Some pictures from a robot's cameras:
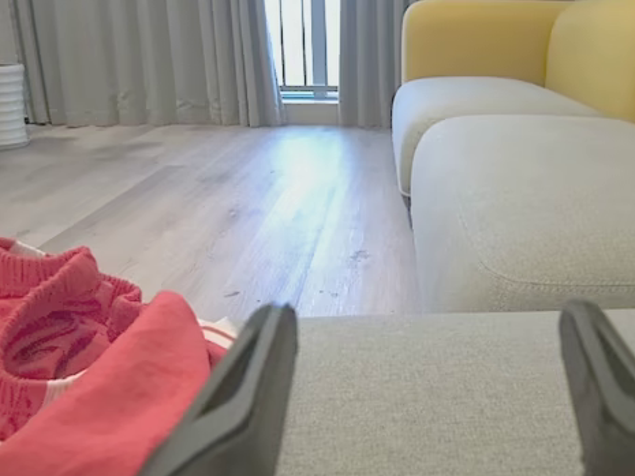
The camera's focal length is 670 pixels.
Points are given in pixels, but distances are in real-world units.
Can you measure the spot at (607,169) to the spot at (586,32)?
1.46 m
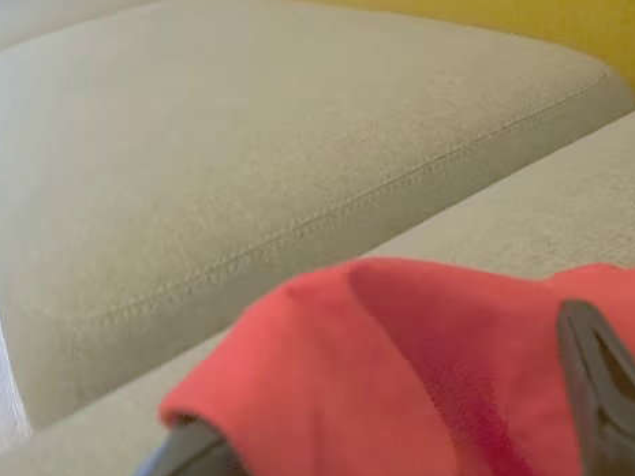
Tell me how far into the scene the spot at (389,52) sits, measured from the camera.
0.69 m
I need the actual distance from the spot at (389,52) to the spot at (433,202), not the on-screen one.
0.25 m
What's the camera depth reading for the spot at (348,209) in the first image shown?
2.20 m
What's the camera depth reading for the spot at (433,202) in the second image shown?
0.51 m
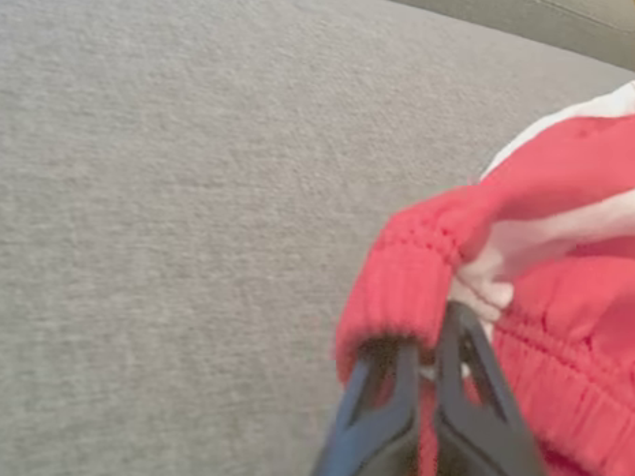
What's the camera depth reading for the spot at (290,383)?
0.16 m
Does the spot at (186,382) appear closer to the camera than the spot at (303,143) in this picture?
yes
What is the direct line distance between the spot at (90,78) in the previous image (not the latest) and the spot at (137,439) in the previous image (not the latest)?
0.72 m
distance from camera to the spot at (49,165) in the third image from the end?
2.90 m
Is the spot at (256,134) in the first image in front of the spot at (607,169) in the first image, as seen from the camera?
no
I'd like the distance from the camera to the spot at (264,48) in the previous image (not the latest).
0.81 m
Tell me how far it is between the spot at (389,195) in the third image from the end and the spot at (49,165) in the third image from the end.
1.44 m
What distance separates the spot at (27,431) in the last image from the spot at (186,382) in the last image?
0.03 m
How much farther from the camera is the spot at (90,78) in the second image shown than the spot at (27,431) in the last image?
0.76 m
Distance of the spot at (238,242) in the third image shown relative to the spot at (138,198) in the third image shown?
0.03 m
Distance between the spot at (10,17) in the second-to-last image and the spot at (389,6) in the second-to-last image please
1.18 m
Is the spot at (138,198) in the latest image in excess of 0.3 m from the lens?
no
